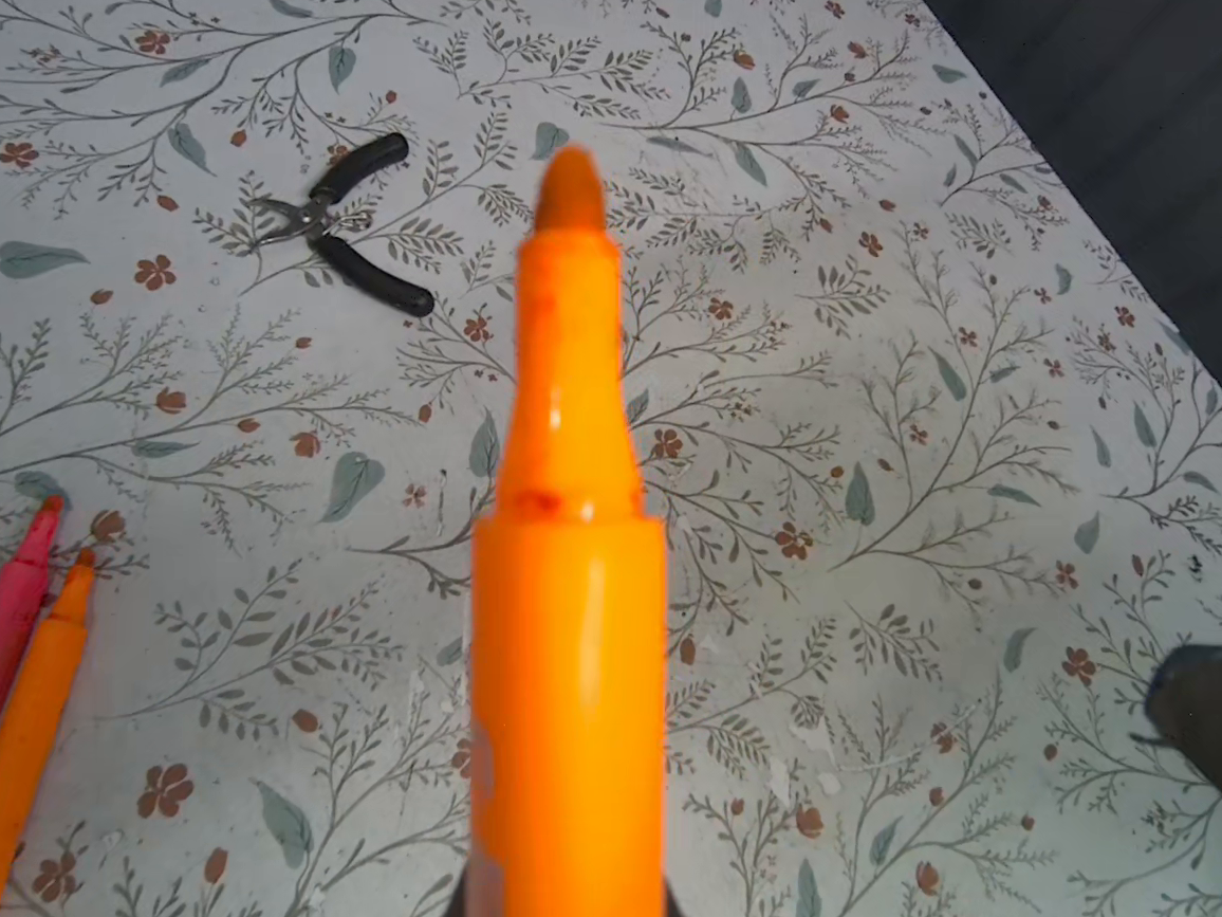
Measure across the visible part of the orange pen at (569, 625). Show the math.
Physical size: about 1.5 cm
Opposite edges: (471, 625), (667, 625)
Size in pixels = 667 - 471 = 196 px
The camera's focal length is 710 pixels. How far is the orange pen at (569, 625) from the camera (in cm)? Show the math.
Distance = focal length * physical size / size in pixels = 710 * 1.5 / 196 = 5.4 cm
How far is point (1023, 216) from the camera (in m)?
0.499
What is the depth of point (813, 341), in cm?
40.2
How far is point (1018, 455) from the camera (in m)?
0.410
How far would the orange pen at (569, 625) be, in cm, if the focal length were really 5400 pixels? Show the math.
Distance = focal length * physical size / size in pixels = 5400 * 1.5 / 196 = 41.3 cm
